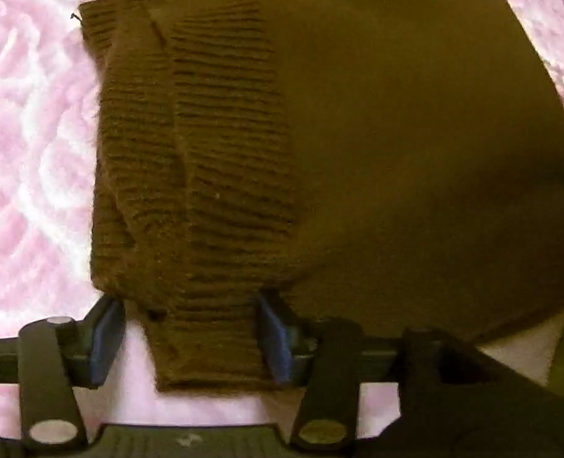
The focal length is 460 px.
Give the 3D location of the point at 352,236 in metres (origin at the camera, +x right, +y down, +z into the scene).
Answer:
(0.025, 0.003, 0.164)

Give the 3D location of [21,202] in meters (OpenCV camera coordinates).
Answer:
(-0.109, -0.010, 0.171)

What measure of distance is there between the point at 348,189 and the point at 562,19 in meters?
0.406

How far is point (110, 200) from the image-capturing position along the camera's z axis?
159 mm

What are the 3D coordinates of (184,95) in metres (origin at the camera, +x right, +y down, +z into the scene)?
(-0.037, -0.051, 0.168)

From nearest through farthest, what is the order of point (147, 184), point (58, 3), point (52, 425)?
point (52, 425) < point (147, 184) < point (58, 3)

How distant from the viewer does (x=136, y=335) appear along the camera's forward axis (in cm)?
16.1

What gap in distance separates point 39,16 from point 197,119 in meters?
0.145

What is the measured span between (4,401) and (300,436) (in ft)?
0.409

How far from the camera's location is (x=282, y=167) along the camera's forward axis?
0.547 ft

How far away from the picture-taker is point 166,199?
153mm

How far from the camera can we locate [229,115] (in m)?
0.169

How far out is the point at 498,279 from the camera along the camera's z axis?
0.178 meters

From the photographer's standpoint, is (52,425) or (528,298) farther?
(528,298)

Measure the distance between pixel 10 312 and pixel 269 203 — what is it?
10.7 centimetres

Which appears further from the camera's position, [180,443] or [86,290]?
[86,290]

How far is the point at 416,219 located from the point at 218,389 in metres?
0.096

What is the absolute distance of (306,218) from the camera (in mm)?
164

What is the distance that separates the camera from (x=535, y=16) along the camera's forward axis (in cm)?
36.5

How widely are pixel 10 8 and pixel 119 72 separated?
0.122 meters

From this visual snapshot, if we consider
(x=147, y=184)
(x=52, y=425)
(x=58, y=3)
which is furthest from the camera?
(x=58, y=3)

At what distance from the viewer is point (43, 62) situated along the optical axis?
0.674 ft
